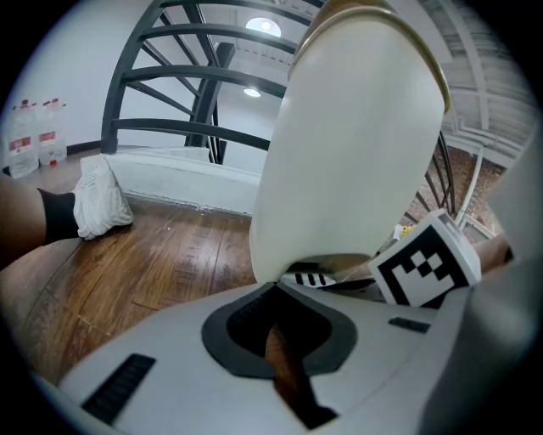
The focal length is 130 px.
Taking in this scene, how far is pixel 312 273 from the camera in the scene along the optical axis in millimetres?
208

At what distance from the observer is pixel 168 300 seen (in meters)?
0.12

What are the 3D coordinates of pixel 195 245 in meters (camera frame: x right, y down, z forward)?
(-0.141, 0.050, 0.209)

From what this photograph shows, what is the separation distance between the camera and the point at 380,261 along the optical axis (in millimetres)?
80

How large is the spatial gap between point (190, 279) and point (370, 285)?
23.2cm

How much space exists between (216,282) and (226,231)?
0.13m

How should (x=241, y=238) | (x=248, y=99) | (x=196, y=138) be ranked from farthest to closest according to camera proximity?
(x=248, y=99), (x=196, y=138), (x=241, y=238)

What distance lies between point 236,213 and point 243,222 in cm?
4.2

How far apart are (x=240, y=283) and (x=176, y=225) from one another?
0.606 ft

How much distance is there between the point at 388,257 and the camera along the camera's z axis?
3.01 inches

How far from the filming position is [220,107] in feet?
8.90

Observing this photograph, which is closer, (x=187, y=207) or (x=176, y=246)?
(x=176, y=246)

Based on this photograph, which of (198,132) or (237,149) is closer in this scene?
(198,132)

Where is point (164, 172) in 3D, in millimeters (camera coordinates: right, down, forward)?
(-296, -126, 274)

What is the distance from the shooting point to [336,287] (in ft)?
0.52

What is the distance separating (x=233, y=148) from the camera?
2.92m

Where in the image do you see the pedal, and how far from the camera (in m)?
(316,279), 0.200 m

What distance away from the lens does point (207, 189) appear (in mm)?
323
